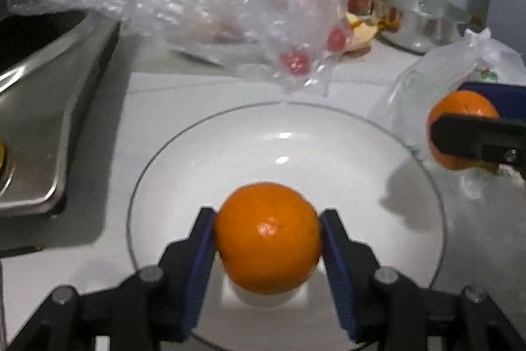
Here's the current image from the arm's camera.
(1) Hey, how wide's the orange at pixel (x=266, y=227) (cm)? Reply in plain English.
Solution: It's about 3.7 cm across.
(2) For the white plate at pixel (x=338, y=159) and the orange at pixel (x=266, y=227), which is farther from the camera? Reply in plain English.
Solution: I think the white plate.
